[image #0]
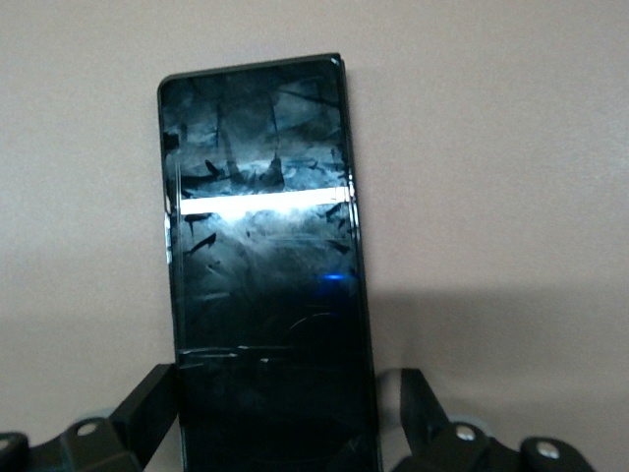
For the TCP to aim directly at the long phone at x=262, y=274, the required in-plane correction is 0.9 cm left and 4.9 cm up.
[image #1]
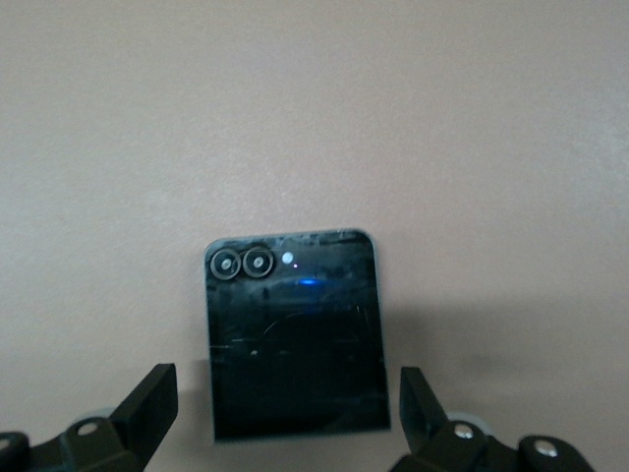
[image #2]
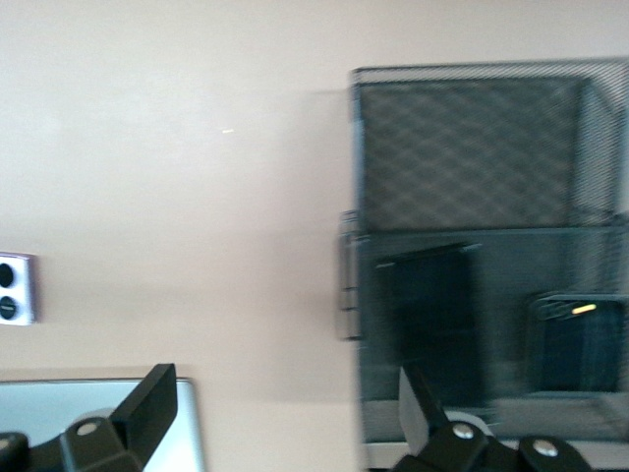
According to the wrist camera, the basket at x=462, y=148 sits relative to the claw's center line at 12.6 cm up.
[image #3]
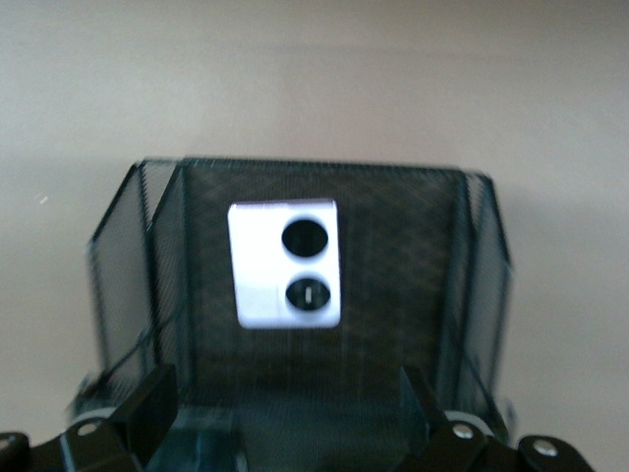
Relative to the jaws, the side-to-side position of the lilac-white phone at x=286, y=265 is 1.1 cm left.
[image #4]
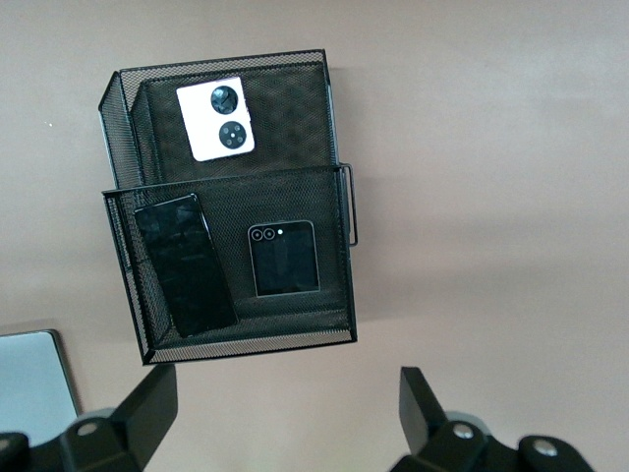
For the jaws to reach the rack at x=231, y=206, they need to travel 8.3 cm left, 6.3 cm up and 27.5 cm forward.
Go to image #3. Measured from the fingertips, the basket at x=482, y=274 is 16.2 cm away.
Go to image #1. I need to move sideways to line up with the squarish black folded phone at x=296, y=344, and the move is 0.2 cm right.
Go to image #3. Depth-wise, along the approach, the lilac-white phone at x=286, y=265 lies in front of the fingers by 12.3 cm.
